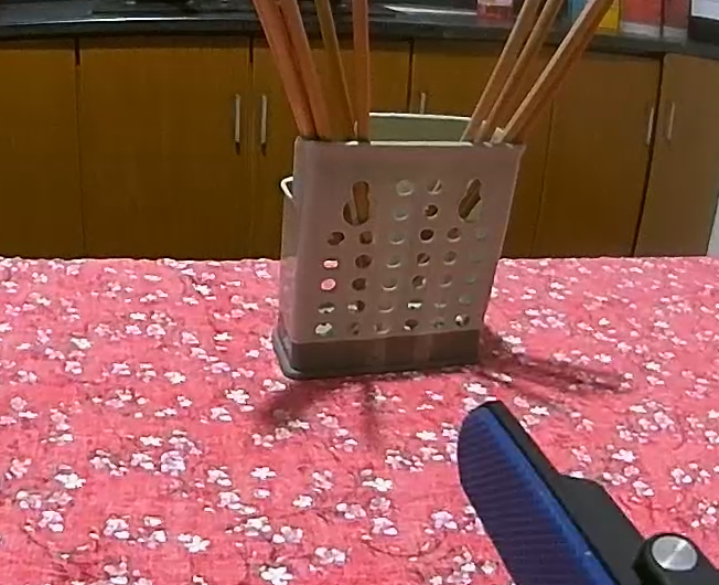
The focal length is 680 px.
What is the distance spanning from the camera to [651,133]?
5.968 feet

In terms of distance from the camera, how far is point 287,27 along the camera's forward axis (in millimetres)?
292

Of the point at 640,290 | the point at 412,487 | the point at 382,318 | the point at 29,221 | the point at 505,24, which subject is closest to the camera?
the point at 412,487

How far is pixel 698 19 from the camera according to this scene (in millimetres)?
1962

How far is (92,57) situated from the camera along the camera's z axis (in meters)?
1.289

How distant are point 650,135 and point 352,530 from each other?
183.2 cm

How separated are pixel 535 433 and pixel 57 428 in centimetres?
25.8

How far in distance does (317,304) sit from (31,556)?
0.673 feet

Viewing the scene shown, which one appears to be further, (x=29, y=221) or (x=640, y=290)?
(x=29, y=221)

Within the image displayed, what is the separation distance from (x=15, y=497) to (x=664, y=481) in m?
0.329

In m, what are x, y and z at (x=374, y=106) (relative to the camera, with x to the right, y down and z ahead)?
(0.043, -0.424, 1.539)

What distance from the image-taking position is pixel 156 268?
1.659 ft

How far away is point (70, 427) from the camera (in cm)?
32.5

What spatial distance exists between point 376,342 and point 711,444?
223 mm

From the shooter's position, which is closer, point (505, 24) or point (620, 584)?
point (620, 584)

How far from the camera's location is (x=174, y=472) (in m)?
0.310

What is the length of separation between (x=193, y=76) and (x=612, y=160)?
116.8cm

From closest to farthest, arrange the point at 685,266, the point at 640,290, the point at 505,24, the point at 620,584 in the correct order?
the point at 620,584 → the point at 640,290 → the point at 685,266 → the point at 505,24

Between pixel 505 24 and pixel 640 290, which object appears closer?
pixel 640 290

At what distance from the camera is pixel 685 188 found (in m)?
1.946

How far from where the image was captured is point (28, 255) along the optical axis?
56.38 inches

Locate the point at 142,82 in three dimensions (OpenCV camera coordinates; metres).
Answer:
(-0.452, -0.448, 1.347)

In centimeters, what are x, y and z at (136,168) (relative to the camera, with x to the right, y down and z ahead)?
(-48.8, -27.3, 142.4)
